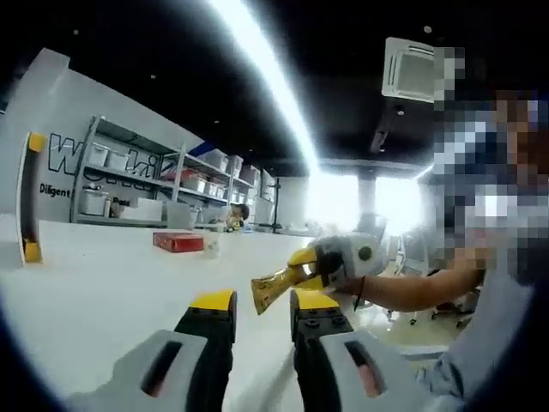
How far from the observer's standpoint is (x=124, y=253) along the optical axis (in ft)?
1.304

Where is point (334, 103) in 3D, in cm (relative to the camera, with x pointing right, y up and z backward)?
(99.0, 158.6, -231.0)

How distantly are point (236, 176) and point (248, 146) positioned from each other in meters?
0.816

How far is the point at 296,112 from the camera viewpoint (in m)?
2.505

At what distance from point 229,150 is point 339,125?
8.729ft

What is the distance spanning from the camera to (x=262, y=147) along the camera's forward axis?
13.644 feet

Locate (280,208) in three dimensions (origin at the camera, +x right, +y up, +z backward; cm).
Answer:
(31.7, -0.1, -517.3)

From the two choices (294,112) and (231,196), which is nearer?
(294,112)

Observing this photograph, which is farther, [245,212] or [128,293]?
[245,212]

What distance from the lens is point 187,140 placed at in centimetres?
307.3

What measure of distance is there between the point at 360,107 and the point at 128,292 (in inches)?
123.41

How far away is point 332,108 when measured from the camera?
2.461m

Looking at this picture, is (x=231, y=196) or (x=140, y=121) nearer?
(x=140, y=121)

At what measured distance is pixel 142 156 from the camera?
2194 mm

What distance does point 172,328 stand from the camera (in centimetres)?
17.2

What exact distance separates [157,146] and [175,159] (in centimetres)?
47.7

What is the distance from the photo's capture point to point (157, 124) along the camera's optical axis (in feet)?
7.721

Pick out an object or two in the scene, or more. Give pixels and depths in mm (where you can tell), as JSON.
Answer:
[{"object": "red box", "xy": [178, 242], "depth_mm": 551}, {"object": "white table", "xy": [103, 284]}]
